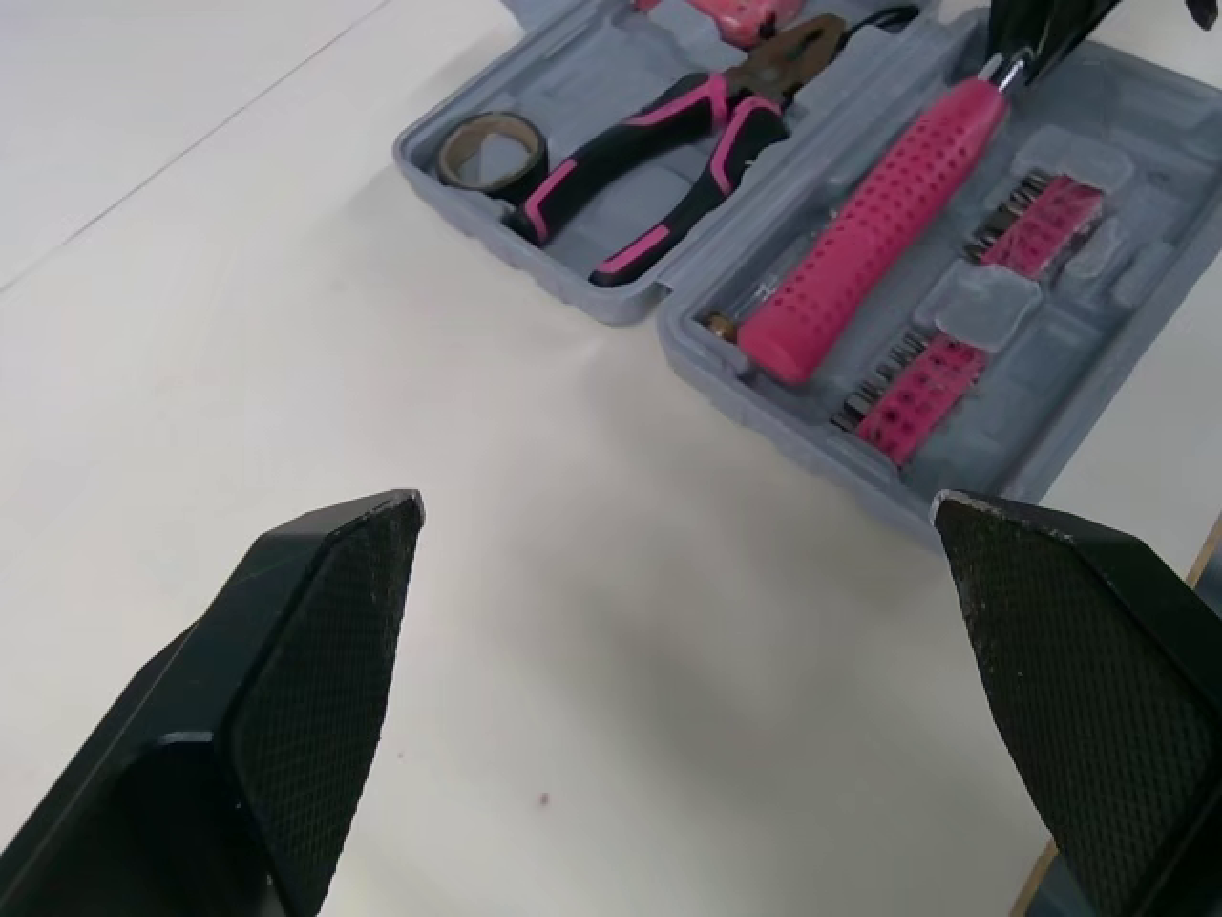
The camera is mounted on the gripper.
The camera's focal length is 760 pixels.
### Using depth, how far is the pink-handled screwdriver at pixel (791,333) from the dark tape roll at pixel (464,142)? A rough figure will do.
155 mm

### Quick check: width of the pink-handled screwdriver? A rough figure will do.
23 mm

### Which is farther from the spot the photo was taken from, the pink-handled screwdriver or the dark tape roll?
The dark tape roll

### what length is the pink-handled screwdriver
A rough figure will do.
120 mm

